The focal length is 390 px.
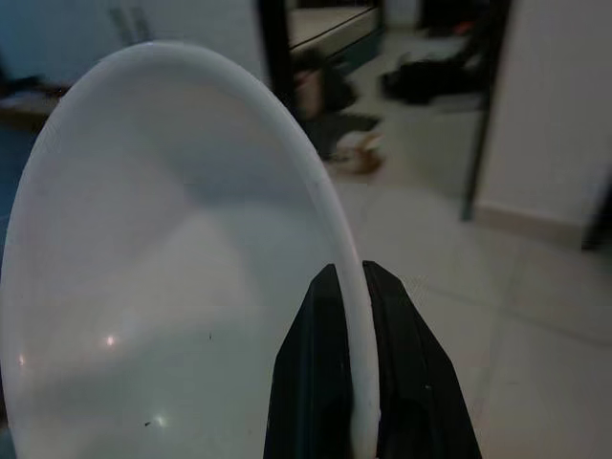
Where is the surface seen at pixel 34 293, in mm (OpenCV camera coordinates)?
(-97, 25, 138)

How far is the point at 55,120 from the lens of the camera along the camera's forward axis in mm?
110

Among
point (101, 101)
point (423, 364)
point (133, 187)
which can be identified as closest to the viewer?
point (423, 364)

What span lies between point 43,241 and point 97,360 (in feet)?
0.150

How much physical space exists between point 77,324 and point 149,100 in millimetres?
88

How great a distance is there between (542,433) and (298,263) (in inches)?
37.98

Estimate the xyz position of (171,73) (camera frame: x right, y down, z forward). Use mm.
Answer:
(-31, -35, 90)

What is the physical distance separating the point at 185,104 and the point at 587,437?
1042 millimetres

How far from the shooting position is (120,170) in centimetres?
12.4

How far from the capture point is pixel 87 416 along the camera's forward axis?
5.29 inches

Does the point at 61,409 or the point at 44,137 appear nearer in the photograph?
the point at 44,137

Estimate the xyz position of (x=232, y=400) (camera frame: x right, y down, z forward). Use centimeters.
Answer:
(-2.3, 5.5, 12.1)

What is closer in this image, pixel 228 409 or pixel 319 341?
pixel 319 341

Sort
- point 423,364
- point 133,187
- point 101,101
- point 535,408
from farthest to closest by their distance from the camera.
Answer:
point 535,408 → point 133,187 → point 101,101 → point 423,364

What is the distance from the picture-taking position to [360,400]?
0.064m

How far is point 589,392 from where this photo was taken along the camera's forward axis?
850mm

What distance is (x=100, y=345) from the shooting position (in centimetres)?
13.9

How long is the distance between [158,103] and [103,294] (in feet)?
0.248

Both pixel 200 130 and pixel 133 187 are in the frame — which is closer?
pixel 200 130

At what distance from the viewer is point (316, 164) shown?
71 millimetres

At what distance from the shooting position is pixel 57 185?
0.125 metres

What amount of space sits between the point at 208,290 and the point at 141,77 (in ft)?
0.218

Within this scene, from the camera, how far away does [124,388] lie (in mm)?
135
